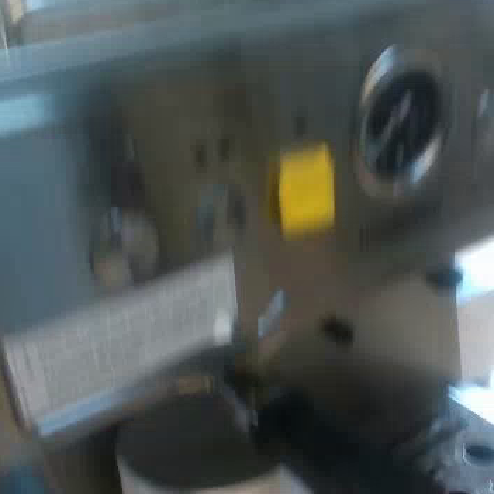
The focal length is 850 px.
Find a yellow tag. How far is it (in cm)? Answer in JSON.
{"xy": [306, 169], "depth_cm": 25.0}
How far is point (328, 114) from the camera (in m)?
0.249
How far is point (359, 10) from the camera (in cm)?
24.2
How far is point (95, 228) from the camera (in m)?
0.215
